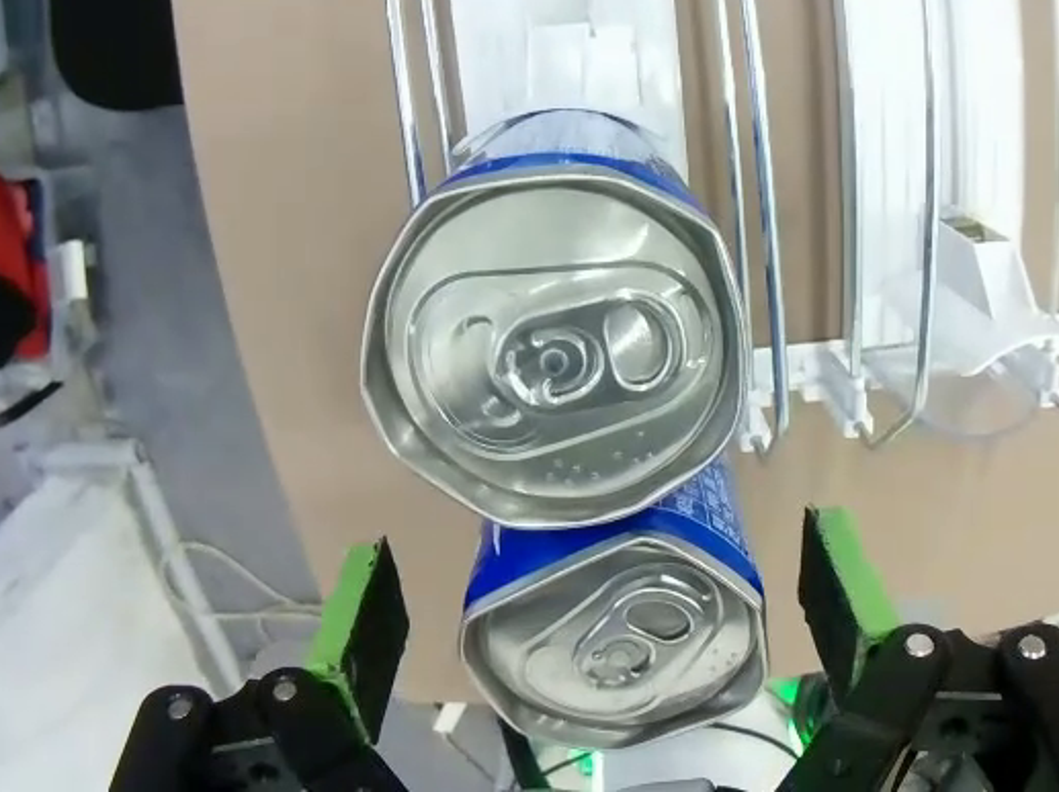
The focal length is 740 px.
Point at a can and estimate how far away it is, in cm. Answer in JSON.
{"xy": [556, 340], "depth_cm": 9.6}
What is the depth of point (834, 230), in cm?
22.9
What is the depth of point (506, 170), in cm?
9.1
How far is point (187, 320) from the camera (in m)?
1.19
